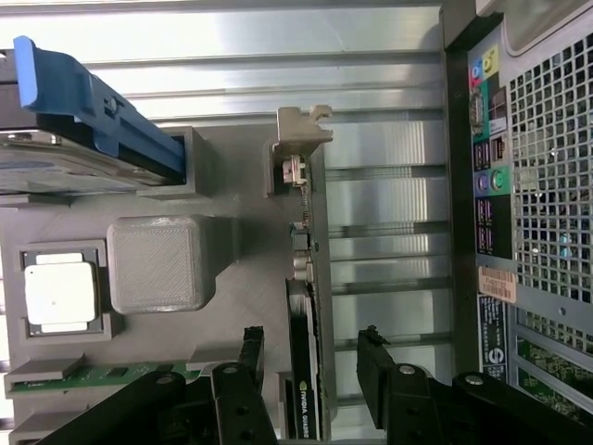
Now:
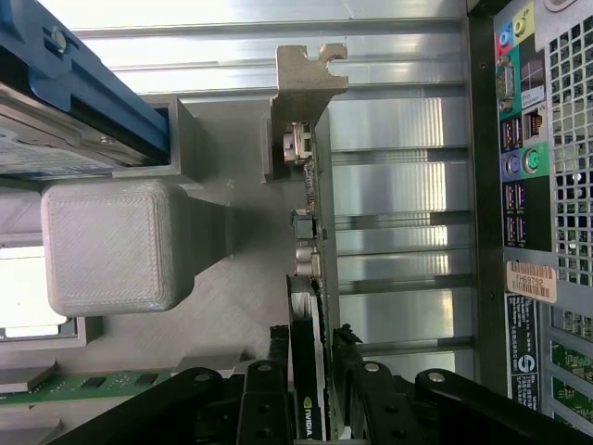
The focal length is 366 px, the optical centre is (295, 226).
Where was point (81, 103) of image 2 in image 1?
[123, 147]
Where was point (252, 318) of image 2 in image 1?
[255, 316]
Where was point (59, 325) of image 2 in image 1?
[88, 322]
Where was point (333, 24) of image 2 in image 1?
[327, 56]
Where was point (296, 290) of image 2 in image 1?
[294, 292]
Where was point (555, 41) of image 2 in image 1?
[514, 81]
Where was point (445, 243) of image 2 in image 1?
[426, 249]
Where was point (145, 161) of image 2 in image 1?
[164, 182]
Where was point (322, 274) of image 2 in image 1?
[315, 280]
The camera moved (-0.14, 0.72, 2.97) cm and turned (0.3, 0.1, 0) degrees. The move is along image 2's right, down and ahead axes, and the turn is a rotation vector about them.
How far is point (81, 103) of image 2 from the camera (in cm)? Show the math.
In image 1: (123, 147)
Lens distortion: small
With the camera's turn undone = (123, 147) rotated by (-0.3, -0.1, 0) degrees = (122, 149)
Parallax in y = 149 - 103 = 46 px
Pixels from centre = 149 - 226 = -77 px
Depth = (focal length * move down - pixels from centre * move ahead) / parallax = (366 * 0.72 - (-77) * 2.97) / 46 = (263.52 - (-228.69)) / 46 = 492.21 / 46 = 10.7 cm
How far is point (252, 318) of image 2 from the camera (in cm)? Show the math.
In image 1: (255, 316)
Lens distortion: small
With the camera's turn undone = (255, 316) rotated by (-0.3, -0.1, 0) degrees = (254, 318)
Parallax in x = 254 - 252 = 2 px, too small to triangulate
Depth by eye ~ 21.9 cm
